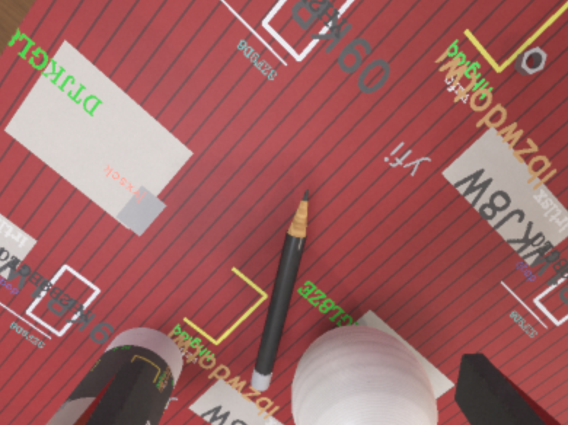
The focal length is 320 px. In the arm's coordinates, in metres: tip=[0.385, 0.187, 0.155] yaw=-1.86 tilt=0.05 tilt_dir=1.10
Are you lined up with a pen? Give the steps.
Pen: at (281, 297)
Where the gripper would land: (298, 276)
Gap right in the picture ≈ -0.009 m
Gap up in the picture ≈ -0.007 m
Picture right, in the arm's axes = (cos(yaw), sin(yaw)) = (cos(-1.86), sin(-1.86)) = (-0.285, -0.958)
Picture up, in the arm's axes = (-sin(yaw), cos(yaw)) = (0.958, -0.285)
Move = gap right × picture right + gap up × picture up = -0.009 × (-0.285, -0.958) + (-0.007) × (0.958, -0.285) = (-0.004, 0.011) m
New position = tip + move = (0.385, 0.187) + (-0.004, 0.011) = (0.381, 0.198) m
Distance to move = √((-0.004)² + 0.011²) = 0.012 m
Lined up (within 0.02 m)? 0.012 < 0.02, so yes
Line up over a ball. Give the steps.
Ball: at (364, 408)
Where the gripper would land: (298, 276)
Gap right in the picture ≈ 0.024 m
Gap up in the picture ≈ -0.026 m
Picture right, in the arm's axes = (cos(yaw), sin(yaw)) = (cos(-1.86), sin(-1.86)) = (-0.285, -0.958)
Picture up, in the arm's axes = (-sin(yaw), cos(yaw)) = (0.958, -0.285)
Move = gap right × picture right + gap up × picture up = 0.024 × (-0.285, -0.958) + (-0.026) × (0.958, -0.285) = (-0.032, -0.016) m
New position = tip + move = (0.385, 0.187) + (-0.032, -0.016) = (0.353, 0.171) m
Distance to move = √((-0.032)² + (-0.016)²) = 0.036 m
Already lined up (within 0.02 m)? 0.036 ≥ 0.02, so no
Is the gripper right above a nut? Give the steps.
Nut: at (536, 61)
Where the gripper would land: (298, 276)
Gap right in the picture ≈ 0.104 m
Gap up in the picture ≈ 0.106 m
Picture right, in the arm's axes = (cos(yaw), sin(yaw)) = (cos(-1.86), sin(-1.86)) = (-0.285, -0.958)
Picture up, in the arm's axes = (-sin(yaw), cos(yaw)) = (0.958, -0.285)
Move = gap right × picture right + gap up × picture up = 0.104 × (-0.285, -0.958) + 0.106 × (0.958, -0.285) = (0.072, -0.130) m
New position = tip + move = (0.385, 0.187) + (0.072, -0.130) = (0.457, 0.057) m
Distance to move = √(0.072² + (-0.130)²) = 0.149 m
Lined up (within 0.02 m)? 0.149 ≥ 0.02, so no
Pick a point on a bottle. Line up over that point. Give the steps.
Bottle: at (123, 348)
Where the gripper would land: (298, 276)
Gap right in the picture ≈ -0.091 m
Gap up in the picture ≈ -0.033 m
Picture right, in the arm's axes = (cos(yaw), sin(yaw)) = (cos(-1.86), sin(-1.86)) = (-0.285, -0.958)
Picture up, in the arm's axes = (-sin(yaw), cos(yaw)) = (0.958, -0.285)
Move = gap right × picture right + gap up × picture up = -0.091 × (-0.285, -0.958) + (-0.033) × (0.958, -0.285) = (-0.006, 0.097) m
New position = tip + move = (0.385, 0.187) + (-0.006, 0.097) = (0.379, 0.284) m
Distance to move = √((-0.006)² + 0.097²) = 0.097 m
Already lined up (within 0.02 m)? 0.097 ≥ 0.02, so no
